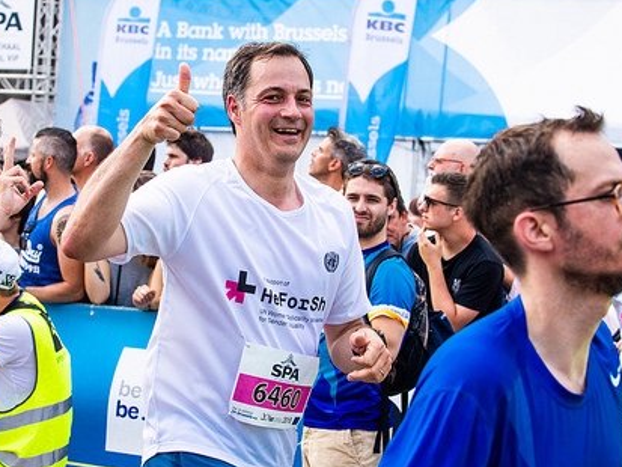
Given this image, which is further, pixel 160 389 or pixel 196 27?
pixel 196 27

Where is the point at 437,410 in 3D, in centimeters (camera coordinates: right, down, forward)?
(24, 34, 229)

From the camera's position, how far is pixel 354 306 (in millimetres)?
4120

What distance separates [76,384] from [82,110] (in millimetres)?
12543

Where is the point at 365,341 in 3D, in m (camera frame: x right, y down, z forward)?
(0.17, 0.34, 3.76)

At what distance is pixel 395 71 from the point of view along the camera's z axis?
15.6 m

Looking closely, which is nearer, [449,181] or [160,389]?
[160,389]

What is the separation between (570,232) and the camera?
2467 millimetres

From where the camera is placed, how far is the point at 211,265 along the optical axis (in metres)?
3.70

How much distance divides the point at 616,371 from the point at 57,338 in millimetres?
3927

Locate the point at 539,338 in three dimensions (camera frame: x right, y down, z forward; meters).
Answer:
(0.48, 0.22, 2.48)

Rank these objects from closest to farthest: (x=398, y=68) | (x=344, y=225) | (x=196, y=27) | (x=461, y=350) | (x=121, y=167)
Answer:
(x=461, y=350) → (x=121, y=167) → (x=344, y=225) → (x=398, y=68) → (x=196, y=27)

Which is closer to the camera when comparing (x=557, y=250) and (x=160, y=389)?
(x=557, y=250)

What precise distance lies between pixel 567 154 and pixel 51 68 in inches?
729

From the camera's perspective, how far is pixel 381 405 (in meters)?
5.70

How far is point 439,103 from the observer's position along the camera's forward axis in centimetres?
1710

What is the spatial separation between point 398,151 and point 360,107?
197 cm

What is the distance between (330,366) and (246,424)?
1908 mm

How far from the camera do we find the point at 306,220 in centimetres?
391

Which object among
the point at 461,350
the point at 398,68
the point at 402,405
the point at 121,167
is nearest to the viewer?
the point at 461,350

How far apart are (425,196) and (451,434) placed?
13.3 ft

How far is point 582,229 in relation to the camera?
2461 mm

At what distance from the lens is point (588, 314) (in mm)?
2506
